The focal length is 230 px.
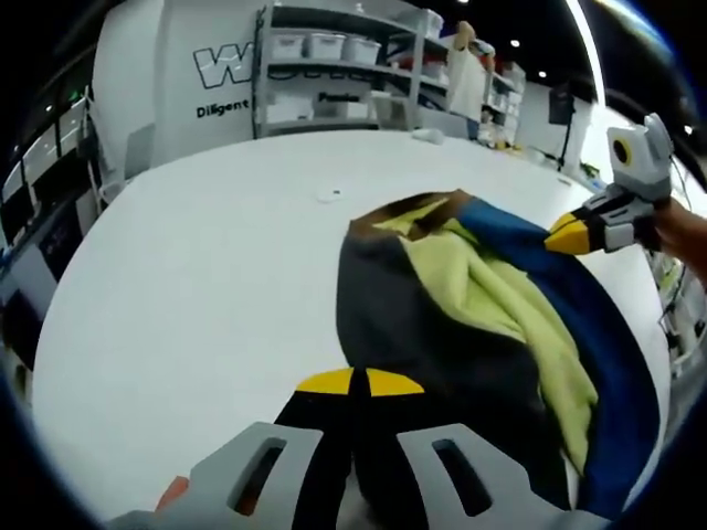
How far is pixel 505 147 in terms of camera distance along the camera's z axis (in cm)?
101.9

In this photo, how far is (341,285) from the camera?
0.17m

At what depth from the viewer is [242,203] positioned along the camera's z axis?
278 millimetres

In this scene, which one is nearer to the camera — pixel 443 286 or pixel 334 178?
pixel 443 286

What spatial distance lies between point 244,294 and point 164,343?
0.08 meters

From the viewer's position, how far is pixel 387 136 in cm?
77.4

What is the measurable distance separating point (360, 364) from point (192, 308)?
0.13m

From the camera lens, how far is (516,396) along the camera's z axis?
0.09 m

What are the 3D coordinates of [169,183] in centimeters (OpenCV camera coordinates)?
(-40.4, -17.2, 35.9)

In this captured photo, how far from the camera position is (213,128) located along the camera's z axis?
1.66m

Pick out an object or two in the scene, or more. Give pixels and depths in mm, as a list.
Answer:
- garment (464, 320): 120 mm
- white tabletop (199, 276): 171 mm

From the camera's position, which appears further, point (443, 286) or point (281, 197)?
point (281, 197)

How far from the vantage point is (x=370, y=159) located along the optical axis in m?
0.47

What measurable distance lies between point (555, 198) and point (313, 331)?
74.2cm

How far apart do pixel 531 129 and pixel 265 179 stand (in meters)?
5.37

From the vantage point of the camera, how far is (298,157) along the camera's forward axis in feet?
1.51

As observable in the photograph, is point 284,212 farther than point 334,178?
No

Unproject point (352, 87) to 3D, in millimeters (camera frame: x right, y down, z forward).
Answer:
(-65, -2026, 2138)
